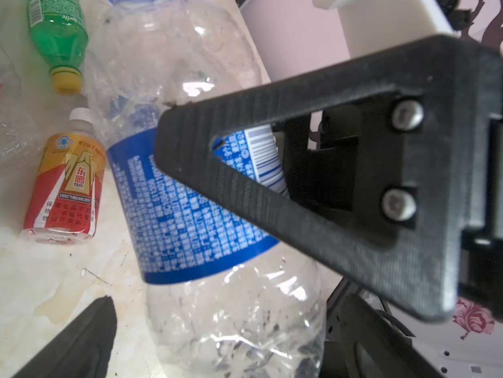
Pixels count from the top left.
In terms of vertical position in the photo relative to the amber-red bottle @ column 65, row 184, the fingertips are further down.
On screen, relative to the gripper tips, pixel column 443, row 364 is lower.
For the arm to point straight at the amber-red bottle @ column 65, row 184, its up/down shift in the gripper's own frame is 1.6 inches down.
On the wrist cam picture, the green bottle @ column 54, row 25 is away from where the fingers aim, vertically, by 3.1 inches up.
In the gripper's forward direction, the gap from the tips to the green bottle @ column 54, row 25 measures 10.5 inches.
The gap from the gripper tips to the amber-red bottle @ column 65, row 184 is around 8.3 inches.
